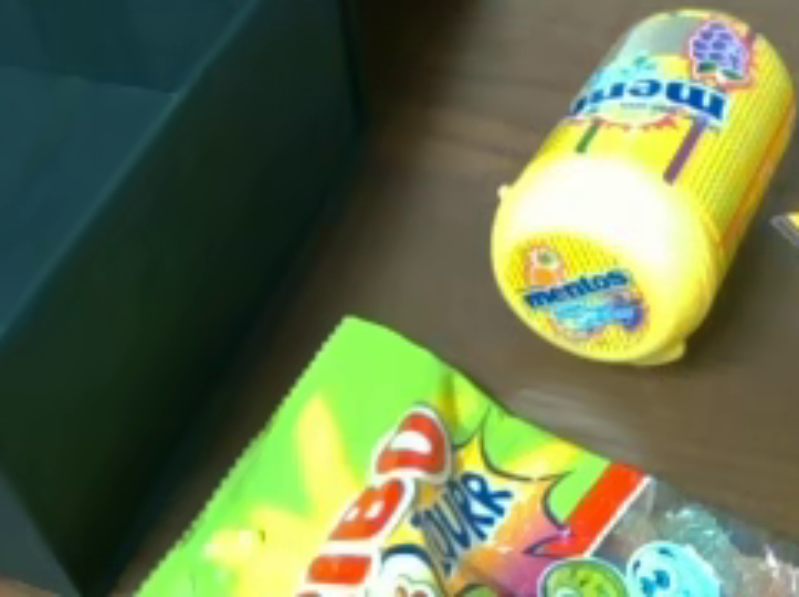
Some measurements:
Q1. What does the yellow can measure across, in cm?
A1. 5.3

